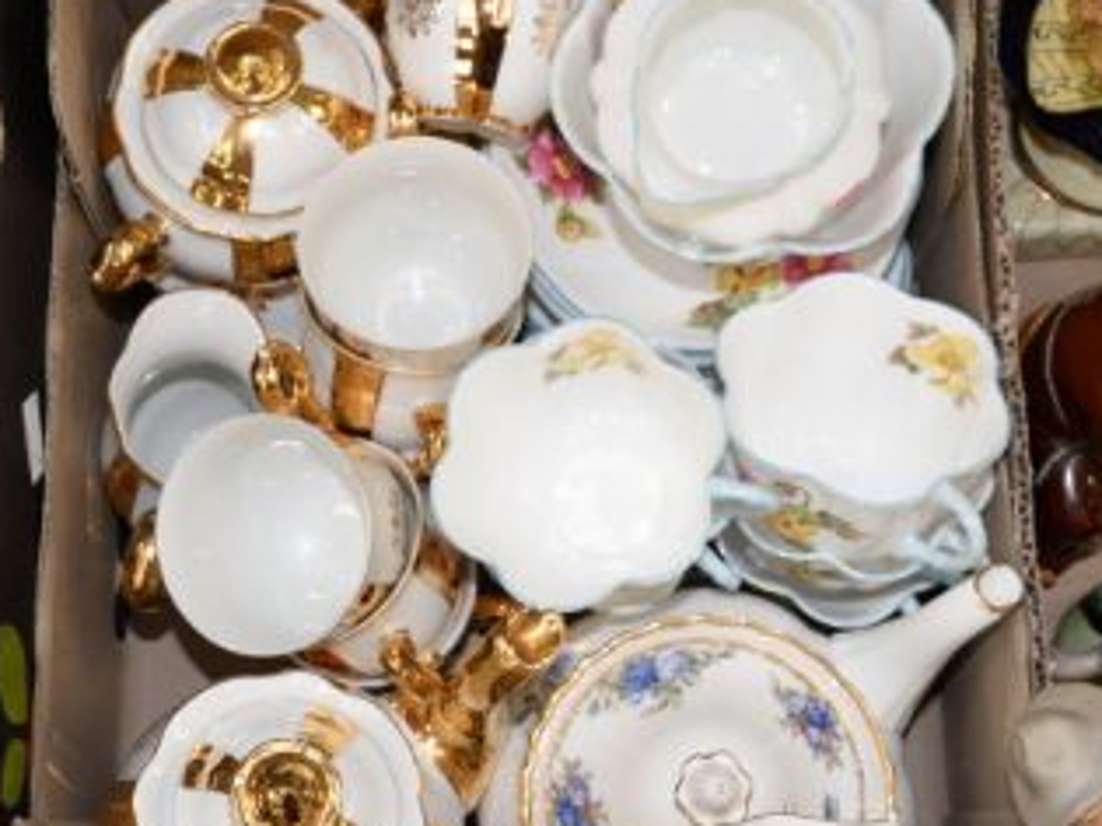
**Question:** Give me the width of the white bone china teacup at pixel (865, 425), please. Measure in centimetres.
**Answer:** approximately 9.9 cm

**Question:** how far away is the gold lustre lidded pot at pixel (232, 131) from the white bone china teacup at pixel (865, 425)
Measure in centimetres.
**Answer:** approximately 24.4 cm

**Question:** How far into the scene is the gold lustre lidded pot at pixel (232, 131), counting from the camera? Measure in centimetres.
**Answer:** approximately 101.2 cm

